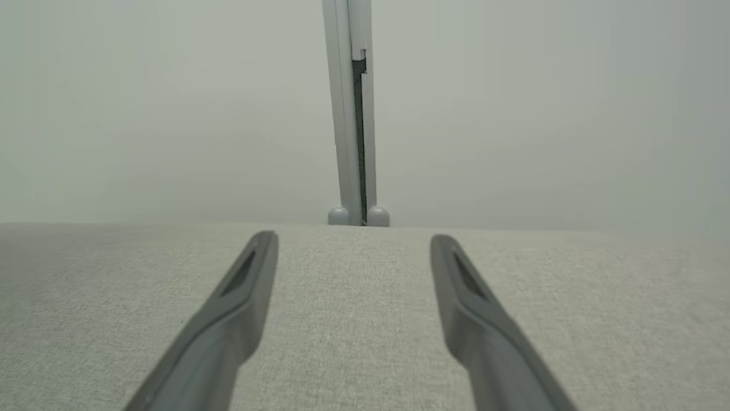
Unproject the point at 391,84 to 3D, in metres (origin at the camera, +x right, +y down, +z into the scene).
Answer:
(0.038, -0.182, 0.594)

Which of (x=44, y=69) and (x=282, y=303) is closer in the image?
(x=282, y=303)

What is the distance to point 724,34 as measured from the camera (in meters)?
0.499

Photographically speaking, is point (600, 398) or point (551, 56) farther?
point (551, 56)

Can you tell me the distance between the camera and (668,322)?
0.818 feet

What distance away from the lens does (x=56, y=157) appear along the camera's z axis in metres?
0.737

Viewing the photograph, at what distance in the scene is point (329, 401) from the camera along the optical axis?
20.2 cm

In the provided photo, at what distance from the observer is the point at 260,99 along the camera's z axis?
0.629m

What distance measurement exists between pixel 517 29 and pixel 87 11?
651mm

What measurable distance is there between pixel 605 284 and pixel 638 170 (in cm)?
39.7

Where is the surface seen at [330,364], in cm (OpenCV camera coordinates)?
(-2.1, 9.3, 22.3)

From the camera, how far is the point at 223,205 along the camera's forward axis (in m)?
0.728

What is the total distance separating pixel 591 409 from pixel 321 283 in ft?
0.616

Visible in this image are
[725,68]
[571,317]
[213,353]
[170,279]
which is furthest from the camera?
[725,68]

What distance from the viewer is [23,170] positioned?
764 millimetres

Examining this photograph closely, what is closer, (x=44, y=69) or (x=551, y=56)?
(x=551, y=56)

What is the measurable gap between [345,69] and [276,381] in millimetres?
487

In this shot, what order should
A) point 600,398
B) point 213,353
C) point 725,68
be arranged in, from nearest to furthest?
1. point 213,353
2. point 600,398
3. point 725,68

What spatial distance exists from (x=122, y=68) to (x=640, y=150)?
2.696ft

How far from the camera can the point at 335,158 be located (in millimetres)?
654

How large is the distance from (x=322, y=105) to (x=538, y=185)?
0.364 metres

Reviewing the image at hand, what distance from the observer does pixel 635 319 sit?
0.833 feet

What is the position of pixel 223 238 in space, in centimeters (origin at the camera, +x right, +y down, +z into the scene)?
(-14.1, 3.3, 38.2)
